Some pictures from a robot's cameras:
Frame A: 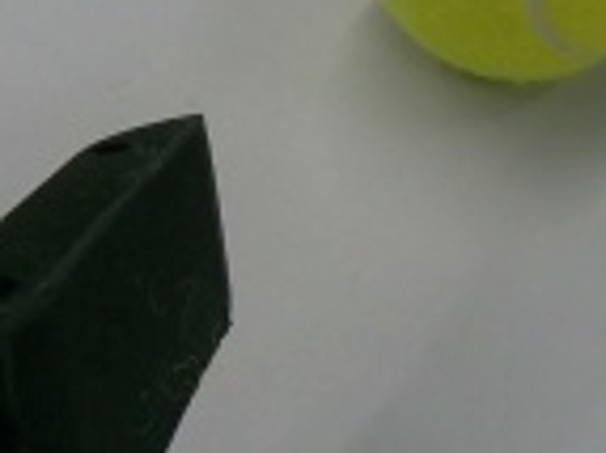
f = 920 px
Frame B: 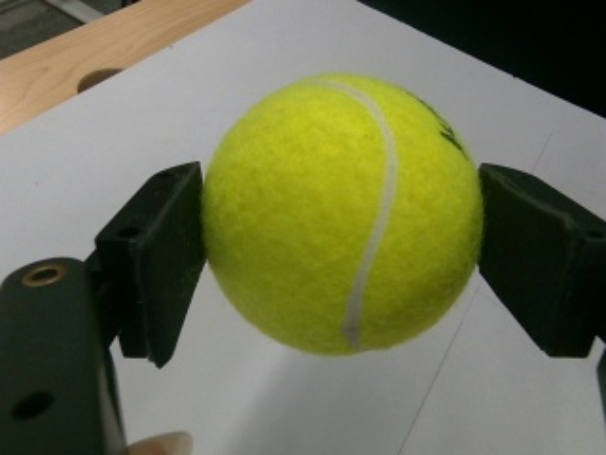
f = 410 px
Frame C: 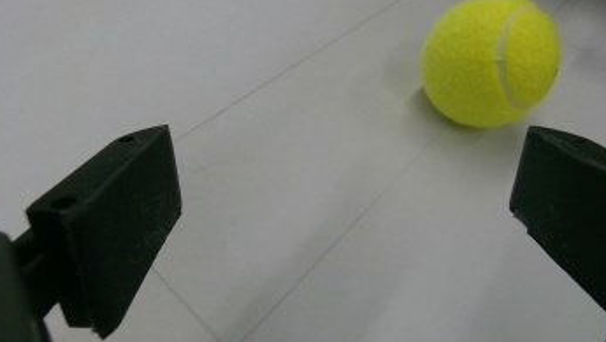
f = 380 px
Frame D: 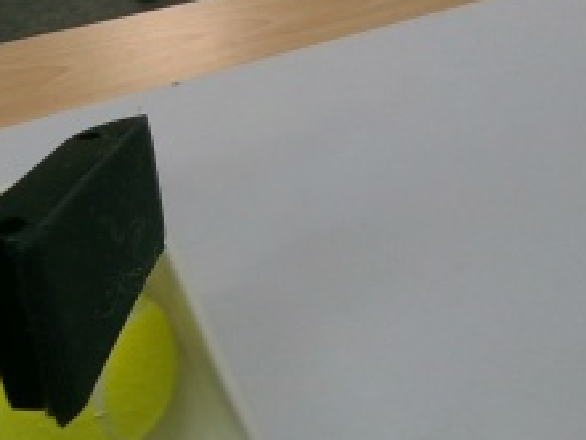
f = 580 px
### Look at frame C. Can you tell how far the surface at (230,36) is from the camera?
242 mm.

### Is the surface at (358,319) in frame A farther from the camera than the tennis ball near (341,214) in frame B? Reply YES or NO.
YES.

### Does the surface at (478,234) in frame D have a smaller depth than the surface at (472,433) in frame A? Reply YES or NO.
NO.

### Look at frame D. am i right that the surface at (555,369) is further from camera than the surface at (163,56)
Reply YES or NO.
NO.

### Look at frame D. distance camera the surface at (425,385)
253 mm.

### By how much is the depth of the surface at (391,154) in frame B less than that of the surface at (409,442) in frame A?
89 mm.

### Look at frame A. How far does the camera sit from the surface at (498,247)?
177 mm.

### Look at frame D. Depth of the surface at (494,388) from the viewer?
252 mm.

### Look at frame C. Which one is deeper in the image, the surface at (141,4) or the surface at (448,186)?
The surface at (141,4).

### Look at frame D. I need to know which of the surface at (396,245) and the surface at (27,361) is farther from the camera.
The surface at (396,245).

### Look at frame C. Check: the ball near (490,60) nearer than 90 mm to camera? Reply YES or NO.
NO.

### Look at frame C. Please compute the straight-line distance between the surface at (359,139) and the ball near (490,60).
72 mm.

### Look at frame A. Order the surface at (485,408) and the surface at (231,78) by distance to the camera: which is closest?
The surface at (485,408).

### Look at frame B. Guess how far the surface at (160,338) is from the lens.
77 mm.

